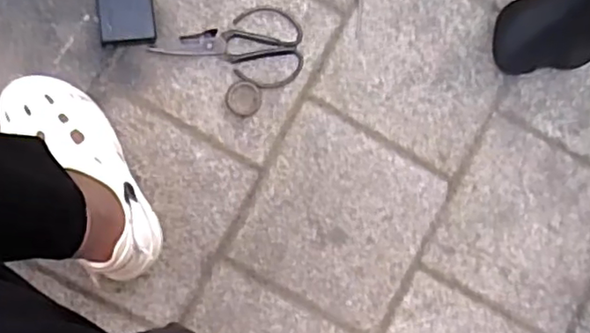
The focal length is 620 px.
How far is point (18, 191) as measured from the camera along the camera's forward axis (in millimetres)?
534

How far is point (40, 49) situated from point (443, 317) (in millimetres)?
660

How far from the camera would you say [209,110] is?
0.822m

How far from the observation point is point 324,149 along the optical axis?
857mm

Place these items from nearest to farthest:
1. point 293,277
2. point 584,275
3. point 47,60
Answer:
1. point 47,60
2. point 293,277
3. point 584,275

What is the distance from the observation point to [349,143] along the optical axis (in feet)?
2.857

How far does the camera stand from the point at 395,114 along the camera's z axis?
0.883 m

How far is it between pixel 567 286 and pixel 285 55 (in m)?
0.519

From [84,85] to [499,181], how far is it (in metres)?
0.593

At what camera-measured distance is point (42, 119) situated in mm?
706

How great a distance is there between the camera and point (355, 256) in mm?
871

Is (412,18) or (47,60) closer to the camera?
(47,60)

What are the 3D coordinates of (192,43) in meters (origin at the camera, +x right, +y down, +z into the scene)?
(-0.138, -0.165, 0.812)

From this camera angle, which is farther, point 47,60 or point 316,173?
point 316,173

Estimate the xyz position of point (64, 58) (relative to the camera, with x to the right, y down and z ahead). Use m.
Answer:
(-0.302, -0.142, 0.776)

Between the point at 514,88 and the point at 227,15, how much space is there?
1.383 feet

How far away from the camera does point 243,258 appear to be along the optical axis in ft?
2.733

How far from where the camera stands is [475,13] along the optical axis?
906mm

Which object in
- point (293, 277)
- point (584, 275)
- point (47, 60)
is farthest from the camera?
point (584, 275)

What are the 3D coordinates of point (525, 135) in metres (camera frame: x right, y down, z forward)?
(0.325, -0.046, 0.923)

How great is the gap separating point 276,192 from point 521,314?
391 millimetres

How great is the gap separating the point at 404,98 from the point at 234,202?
281 millimetres
